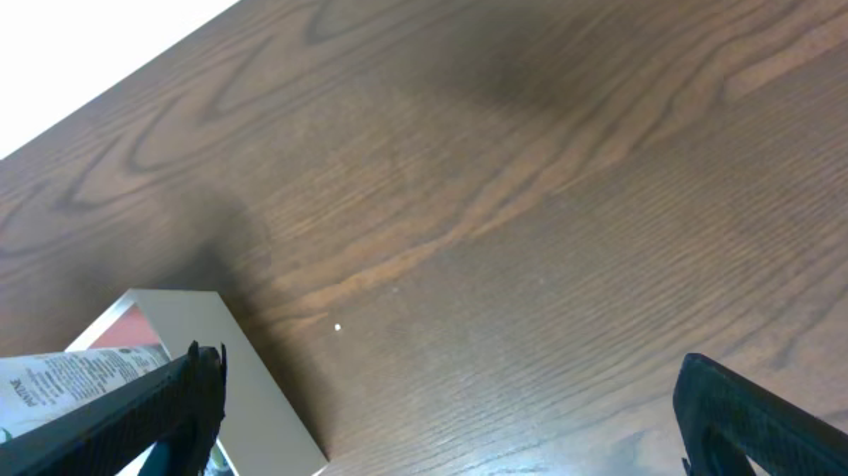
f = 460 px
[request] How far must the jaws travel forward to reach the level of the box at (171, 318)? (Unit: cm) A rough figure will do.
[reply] About 22 centimeters
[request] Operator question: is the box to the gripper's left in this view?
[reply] Yes
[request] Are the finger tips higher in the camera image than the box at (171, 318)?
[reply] No
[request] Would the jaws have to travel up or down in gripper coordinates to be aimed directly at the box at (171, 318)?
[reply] Down
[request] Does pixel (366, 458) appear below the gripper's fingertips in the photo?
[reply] Yes
